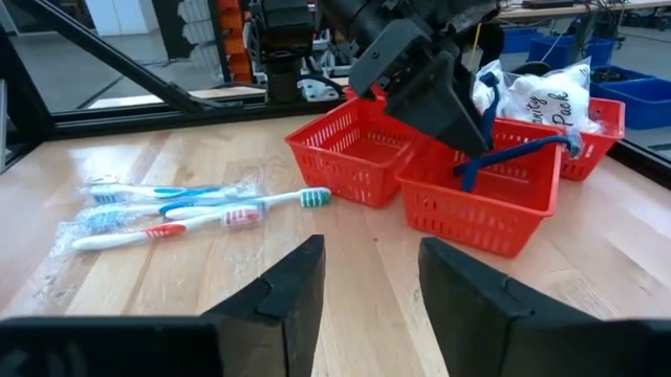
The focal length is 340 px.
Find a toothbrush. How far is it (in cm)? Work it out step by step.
Pixel: (236, 216)
Endpoints: (74, 242), (261, 212)
Apparent size = √((261 - 74)² + (242 - 212)²) = 189 px
Physical size ≈ 16.0 cm
Distance from the camera = focal length × physical size / apparent size = 340 × 16.0 / 189 = 28.8 cm
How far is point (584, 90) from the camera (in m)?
0.34
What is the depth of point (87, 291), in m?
0.25
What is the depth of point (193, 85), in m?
2.90
